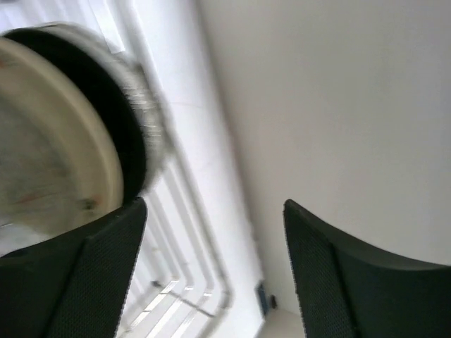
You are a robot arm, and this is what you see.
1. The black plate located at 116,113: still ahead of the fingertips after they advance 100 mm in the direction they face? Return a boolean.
False
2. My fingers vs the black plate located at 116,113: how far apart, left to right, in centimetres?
Compared with the fingertips, the black plate located at 116,113 sits off to the side by 6.5 cm left.
